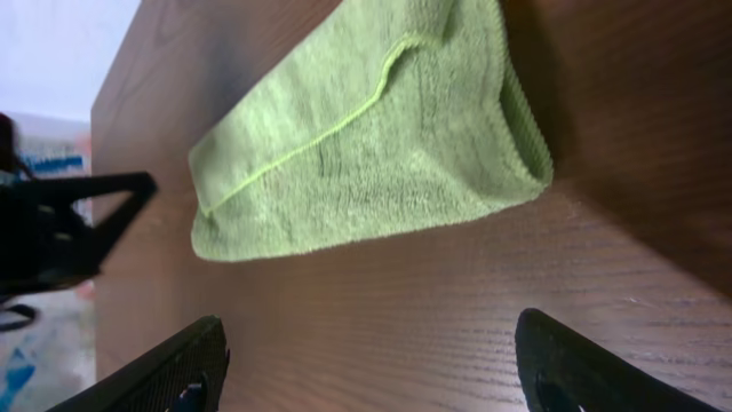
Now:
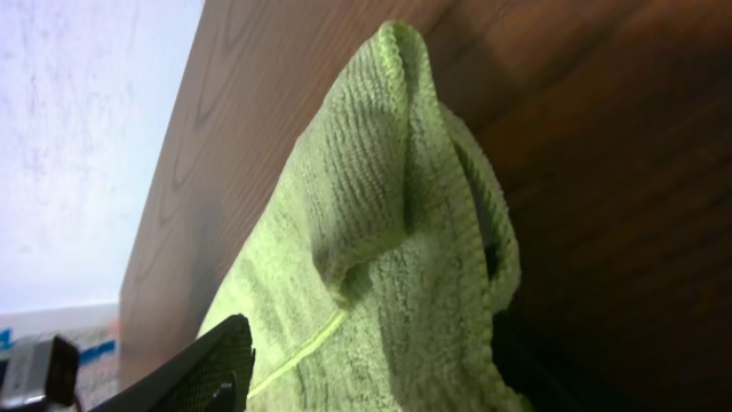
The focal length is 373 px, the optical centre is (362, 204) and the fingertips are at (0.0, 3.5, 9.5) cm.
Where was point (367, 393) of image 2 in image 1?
[371, 163]
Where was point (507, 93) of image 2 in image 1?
out of view
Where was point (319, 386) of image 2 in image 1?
[335, 163]
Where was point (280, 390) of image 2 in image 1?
[298, 168]
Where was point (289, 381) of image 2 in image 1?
[310, 160]
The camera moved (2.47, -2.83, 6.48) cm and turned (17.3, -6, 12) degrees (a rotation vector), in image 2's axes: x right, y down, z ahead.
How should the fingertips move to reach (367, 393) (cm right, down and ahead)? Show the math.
In image 1: (371, 163)
Lens distortion: small
Corrected for the turn = (371, 163) rotated by (-17.3, 6, -12) degrees = (414, 271)
Disparity in y = 271 − 393 = -122 px
Pixels from centre = 271 − 204 = 67 px
Depth = (focal length × move down − pixels from centre × move ahead) / disparity = (373 × (-2.83) − 67 × 6.48) / (-122) = (-1055.59 − 434.16) / (-122) = -1489.75 / (-122) = 12.2 cm
Right of the camera = (x − centre x) × depth / focal length = (367 − 362) × 12.2 / 373 = 0.2 cm
Down from the camera = (y − centre y) × depth / focal length = (393 − 204) × 12.2 / 373 = 6.2 cm
Offset = (right, down, depth) − fingertips = (0.2, 6.2, 12.2) − (0.0, 3.5, 9.5) = (0.2, 2.7, 2.7) cm
Between the fingers? no
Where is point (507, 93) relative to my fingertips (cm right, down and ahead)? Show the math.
In image 1: out of view, so can't triangulate
Depth by eye ≈ 9.8 cm
Right of the camera = (x − centre x) × depth / focal length = (507 − 362) × 9.8 / 373 = 3.8 cm
Down from the camera = (y − centre y) × depth / focal length = (93 − 204) × 9.8 / 373 = -2.9 cm
Offset = (right, down, depth) − fingertips = (3.8, -2.9, 9.8) − (0.0, 3.5, 9.5) = (3.8, -6.4, 0.3) cm
Between the fingers? no
